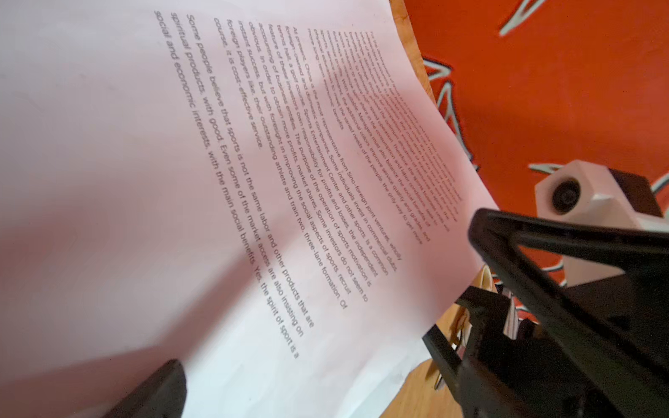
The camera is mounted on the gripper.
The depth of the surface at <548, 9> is 308 mm.
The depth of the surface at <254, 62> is 128 mm.
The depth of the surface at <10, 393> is 61 mm.
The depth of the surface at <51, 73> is 74 mm.
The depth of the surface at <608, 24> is 294 mm.
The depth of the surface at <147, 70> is 93 mm.
